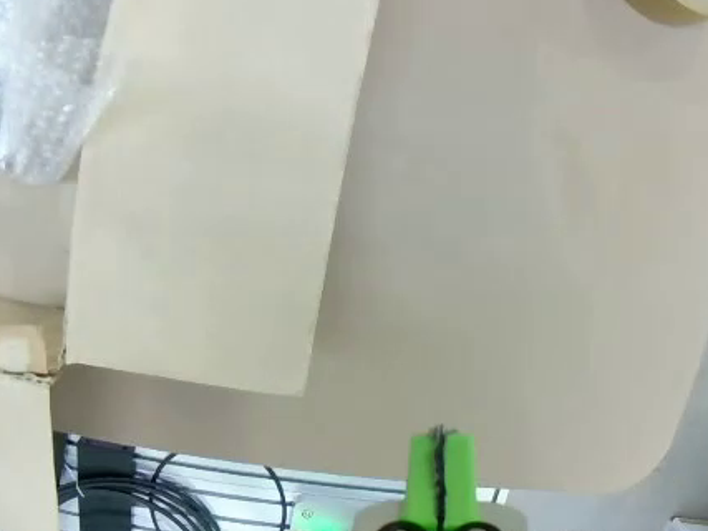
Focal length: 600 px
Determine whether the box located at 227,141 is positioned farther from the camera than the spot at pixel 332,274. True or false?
False
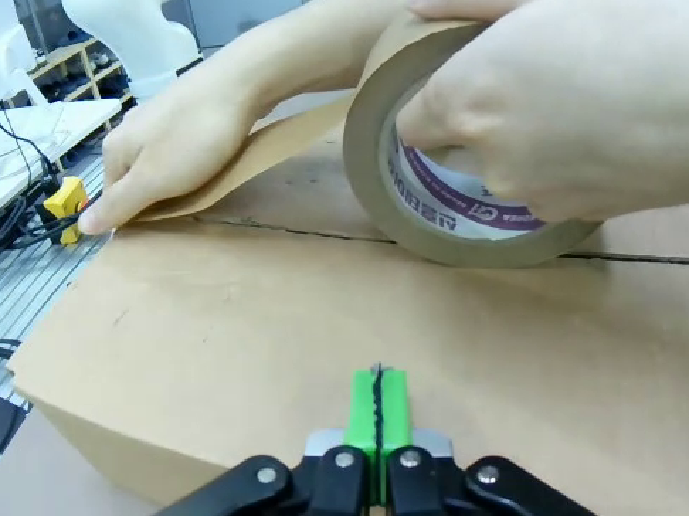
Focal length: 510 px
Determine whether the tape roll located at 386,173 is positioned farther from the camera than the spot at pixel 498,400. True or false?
True
